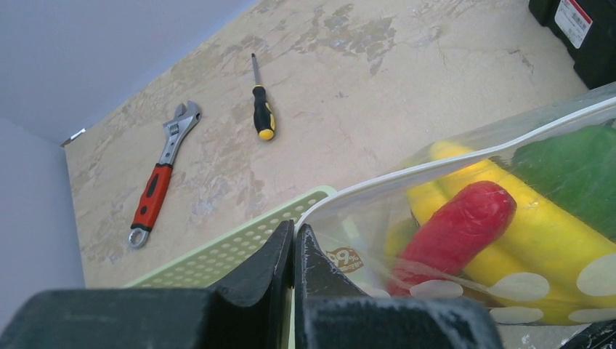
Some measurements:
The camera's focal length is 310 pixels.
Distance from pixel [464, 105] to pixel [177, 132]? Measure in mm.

Close to 439 mm.

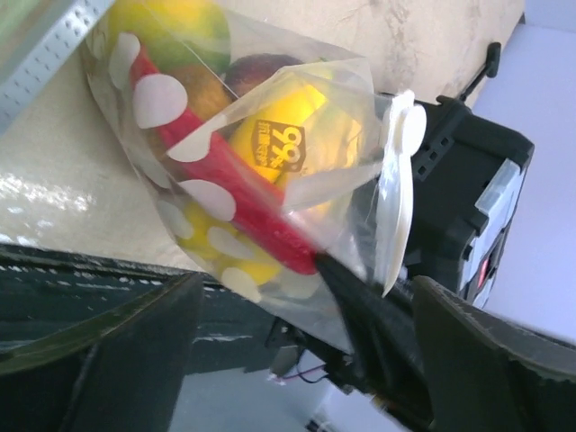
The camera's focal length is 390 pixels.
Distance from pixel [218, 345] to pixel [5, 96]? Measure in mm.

Close to 375 mm.

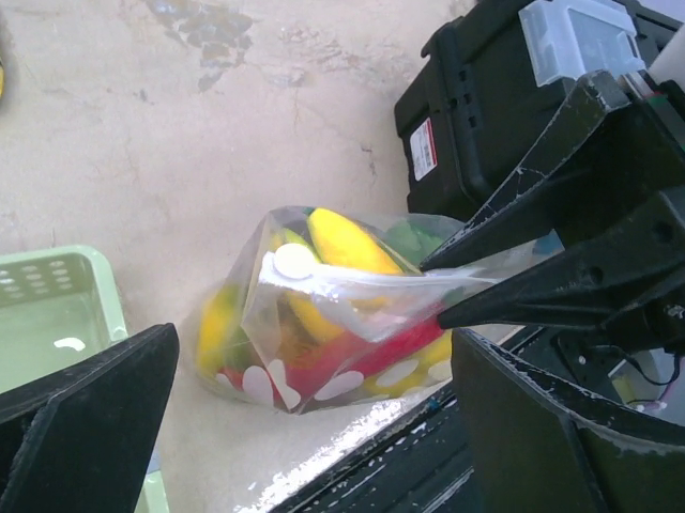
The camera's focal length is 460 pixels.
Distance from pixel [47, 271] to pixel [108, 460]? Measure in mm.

Close to 242 mm.

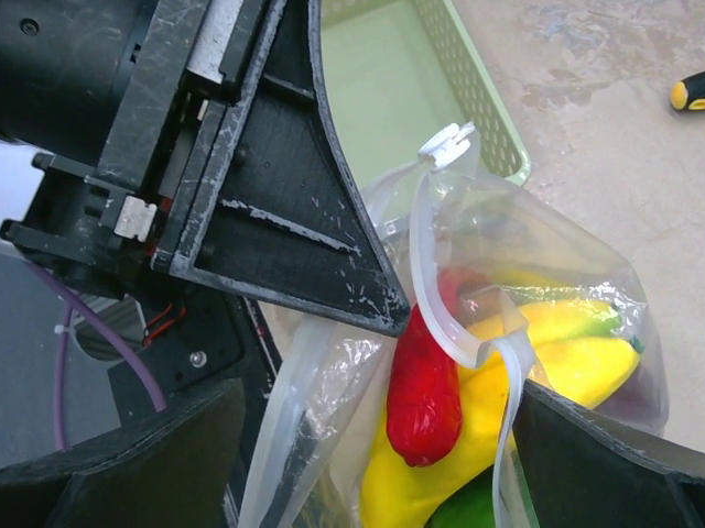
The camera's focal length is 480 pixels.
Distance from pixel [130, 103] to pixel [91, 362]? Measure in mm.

Close to 378 mm.

